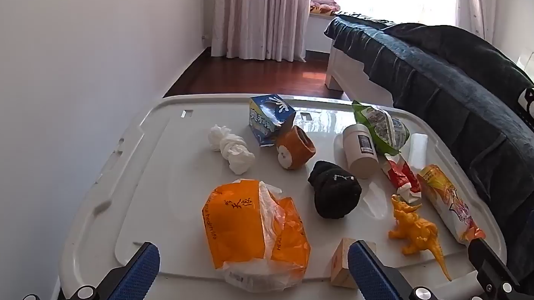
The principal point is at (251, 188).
Please state where the green snack wrapper is relative to the camera as three numbers (x, y, z) in cm, using axes x right, y down, z forward.
=> (22.1, -7.8, 33.1)
Please provide the camera-relative position of the white bin lid as an (x, y, z) triple in cm, using the convention x right, y down, z forward.
=> (-13.3, 1.5, 27.6)
Find the orange tissue pack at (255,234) in the camera frame (x right, y down, z forward) and report its coordinates in cm.
=> (0.1, 4.3, 18.7)
